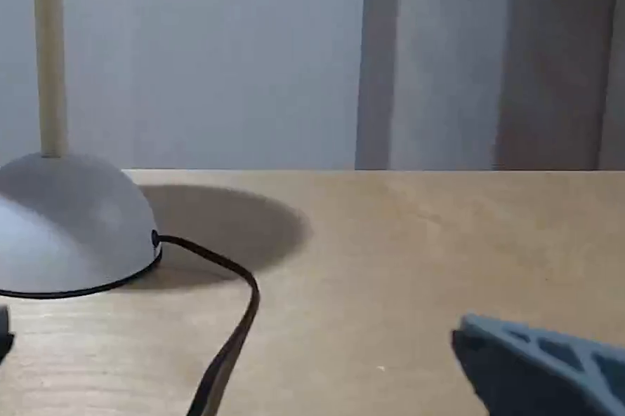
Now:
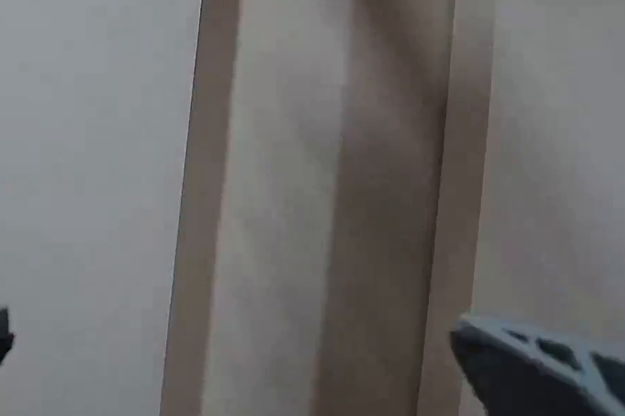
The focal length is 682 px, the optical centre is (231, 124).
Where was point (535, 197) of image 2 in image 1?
out of view
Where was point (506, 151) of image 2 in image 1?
out of view
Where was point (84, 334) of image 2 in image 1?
[282, 87]
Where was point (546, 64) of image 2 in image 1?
out of view
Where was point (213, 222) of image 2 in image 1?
out of view
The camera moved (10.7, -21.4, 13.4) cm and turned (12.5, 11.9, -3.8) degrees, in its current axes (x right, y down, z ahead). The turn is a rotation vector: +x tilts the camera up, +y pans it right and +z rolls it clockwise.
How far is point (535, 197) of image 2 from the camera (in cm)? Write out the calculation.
Match in image 1: out of view, so can't triangulate
Depth by eye ~ 204.4 cm
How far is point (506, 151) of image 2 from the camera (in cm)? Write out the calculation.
Match in image 1: out of view, so can't triangulate
Depth by eye ~ 200.7 cm
